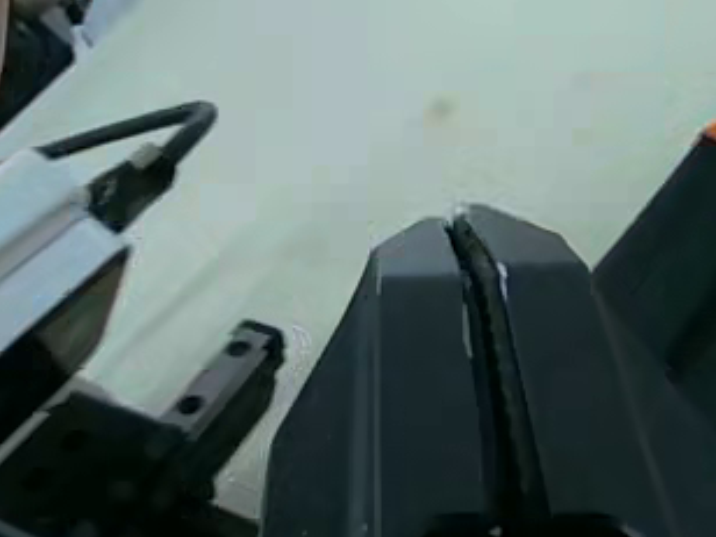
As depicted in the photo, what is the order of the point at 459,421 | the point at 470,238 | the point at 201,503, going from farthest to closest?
the point at 201,503 → the point at 470,238 → the point at 459,421

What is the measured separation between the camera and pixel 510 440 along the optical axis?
0.209ft

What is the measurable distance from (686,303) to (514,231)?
0.10 m

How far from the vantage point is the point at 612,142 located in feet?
0.79

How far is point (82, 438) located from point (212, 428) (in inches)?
1.15

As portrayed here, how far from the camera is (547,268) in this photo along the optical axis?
0.08 metres

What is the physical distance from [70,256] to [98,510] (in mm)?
50

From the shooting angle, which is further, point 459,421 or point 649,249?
point 649,249

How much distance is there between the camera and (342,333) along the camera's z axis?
0.07m

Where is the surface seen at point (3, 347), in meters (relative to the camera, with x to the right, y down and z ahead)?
(-0.052, 0.011, 0.135)

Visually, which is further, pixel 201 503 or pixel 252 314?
pixel 252 314

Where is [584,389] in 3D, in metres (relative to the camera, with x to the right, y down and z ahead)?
(0.016, 0.008, 0.066)

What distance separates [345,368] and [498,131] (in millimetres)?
216

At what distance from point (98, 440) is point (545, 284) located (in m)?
0.13

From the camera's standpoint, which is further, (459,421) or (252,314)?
(252,314)

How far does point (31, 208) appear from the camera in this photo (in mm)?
147

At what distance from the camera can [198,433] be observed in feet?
0.64

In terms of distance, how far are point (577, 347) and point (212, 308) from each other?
0.822 feet

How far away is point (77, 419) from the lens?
7.23 inches

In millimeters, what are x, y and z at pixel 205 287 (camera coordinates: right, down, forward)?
(-54, 6, 323)

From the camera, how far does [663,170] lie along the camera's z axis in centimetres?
22.2

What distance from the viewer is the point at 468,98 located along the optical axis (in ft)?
0.98

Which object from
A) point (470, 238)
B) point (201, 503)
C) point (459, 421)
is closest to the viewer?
point (459, 421)
